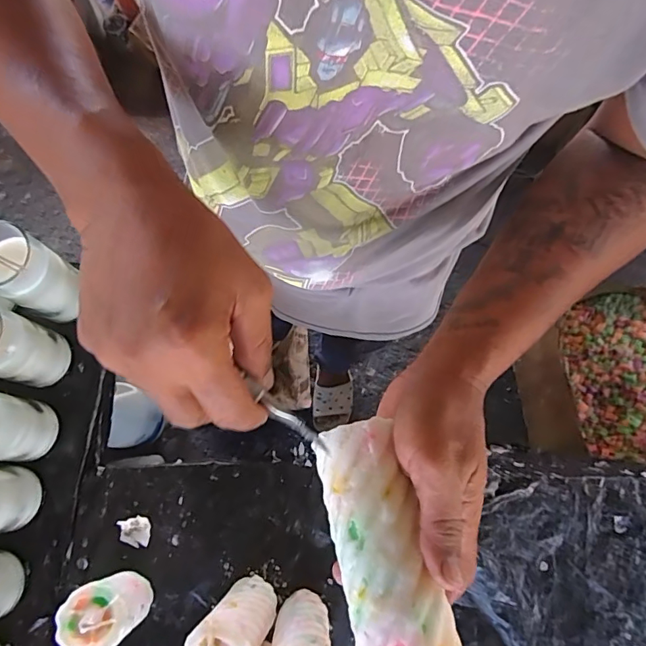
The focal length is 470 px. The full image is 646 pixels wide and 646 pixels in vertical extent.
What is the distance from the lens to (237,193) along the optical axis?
0.342 m

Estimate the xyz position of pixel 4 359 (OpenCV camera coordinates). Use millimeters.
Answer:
(-304, 36, 429)

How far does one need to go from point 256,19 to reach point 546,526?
542 mm

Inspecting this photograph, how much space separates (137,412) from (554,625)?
33.28 inches

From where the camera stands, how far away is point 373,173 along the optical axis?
0.995 ft

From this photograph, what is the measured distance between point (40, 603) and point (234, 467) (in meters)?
0.235

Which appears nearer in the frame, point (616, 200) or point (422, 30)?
point (422, 30)

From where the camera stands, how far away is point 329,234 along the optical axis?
340 mm

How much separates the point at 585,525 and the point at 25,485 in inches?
23.39

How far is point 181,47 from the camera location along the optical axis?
0.836 feet

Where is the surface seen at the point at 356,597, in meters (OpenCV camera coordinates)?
(0.016, 0.145, 0.242)

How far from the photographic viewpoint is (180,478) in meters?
0.502

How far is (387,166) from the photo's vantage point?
301 mm

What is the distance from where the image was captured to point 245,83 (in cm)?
26.1

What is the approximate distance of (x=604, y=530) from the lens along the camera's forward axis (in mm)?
520

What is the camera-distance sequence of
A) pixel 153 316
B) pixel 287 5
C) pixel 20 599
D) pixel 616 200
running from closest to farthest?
pixel 153 316
pixel 287 5
pixel 616 200
pixel 20 599

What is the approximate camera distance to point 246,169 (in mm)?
310

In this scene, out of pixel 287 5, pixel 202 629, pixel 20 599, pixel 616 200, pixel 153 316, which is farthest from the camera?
pixel 20 599

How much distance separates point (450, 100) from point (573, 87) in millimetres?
56

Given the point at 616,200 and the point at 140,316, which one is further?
the point at 616,200

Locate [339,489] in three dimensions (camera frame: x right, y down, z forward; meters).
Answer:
(0.008, 0.095, 0.263)

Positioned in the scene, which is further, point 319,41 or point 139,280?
point 319,41

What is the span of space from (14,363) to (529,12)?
48.2 cm
